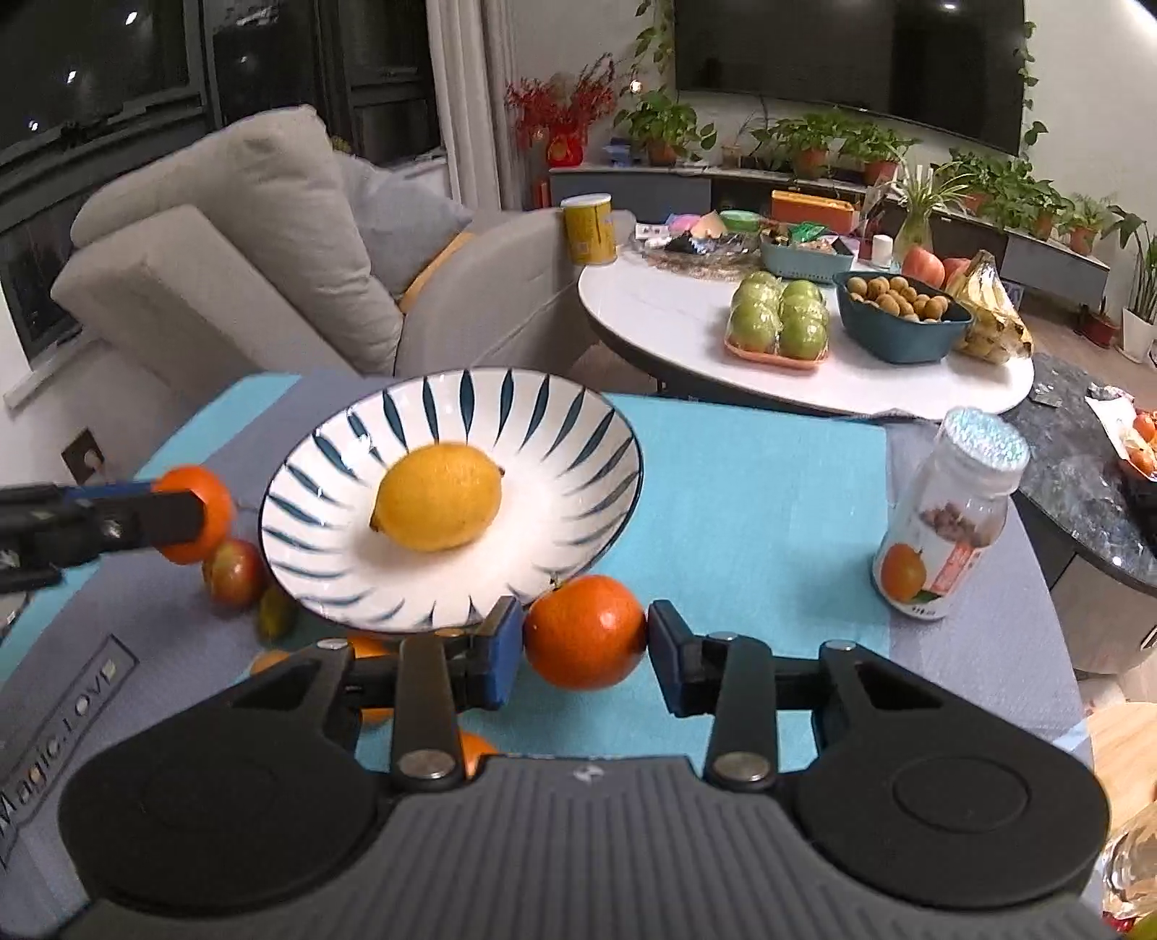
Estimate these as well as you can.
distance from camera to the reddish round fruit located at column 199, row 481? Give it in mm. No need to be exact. 163 millimetres
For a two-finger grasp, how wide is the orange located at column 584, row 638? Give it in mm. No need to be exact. 32 millimetres
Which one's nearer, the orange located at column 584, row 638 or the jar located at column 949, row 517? the orange
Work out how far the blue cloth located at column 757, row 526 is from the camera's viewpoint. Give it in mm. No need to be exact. 252 millimetres
